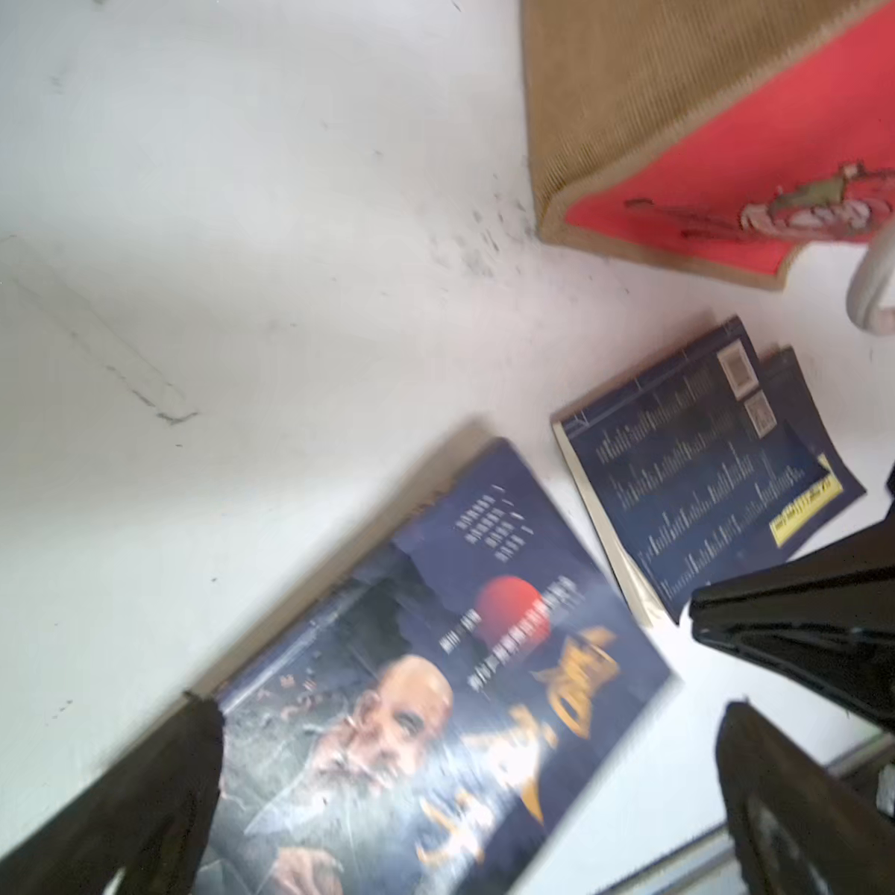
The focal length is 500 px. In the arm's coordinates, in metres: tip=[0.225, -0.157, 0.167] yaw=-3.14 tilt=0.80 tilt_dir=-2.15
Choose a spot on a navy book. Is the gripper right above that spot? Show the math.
Navy book: pixel (424, 722)
Where the gripper would land: (306, 619)
Error right in the image ≈ 0.057 m
Error up in the image ≈ -0.048 m
Image right, in the arm's axes = (cos(yaw), sin(yaw)) = (cos(-3.14), sin(-3.14)) = (-1.000, -0.002)
Image up, in the arm's axes = (-sin(yaw), cos(yaw)) = (0.002, -1.000)
Move = error right * image right + error up * image up = 0.057 * (-1.000, -0.002) + (-0.048) * (0.002, -1.000) = (-0.057, 0.048) m
New position = tip + move = (0.225, -0.157) + (-0.057, 0.048) = (0.168, -0.109) m
Length of the move = sqrt((-0.057)^2 + 0.048^2) = 0.075 m
Lined up (within 0.02 m)? 0.075 >= 0.02, so no
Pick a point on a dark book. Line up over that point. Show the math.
Dark book: pixel (708, 486)
Where the gripper would land: (306, 619)
Error right in the image ≈ 0.248 m
Error up in the image ≈ 0.064 m
Image right, in the arm's axes = (cos(yaw), sin(yaw)) = (cos(-3.14), sin(-3.14)) = (-1.000, -0.002)
Image up, in the arm's axes = (-sin(yaw), cos(yaw)) = (0.002, -1.000)
Move = error right * image right + error up * image up = 0.248 * (-1.000, -0.002) + 0.064 * (0.002, -1.000) = (-0.248, -0.064) m
New position = tip + move = (0.225, -0.157) + (-0.248, -0.064) = (-0.023, -0.221) m
Length of the move = sqrt((-0.248)^2 + (-0.064)^2) = 0.256 m
Lined up before moving (within 0.02 m)? 0.256 >= 0.02, so no
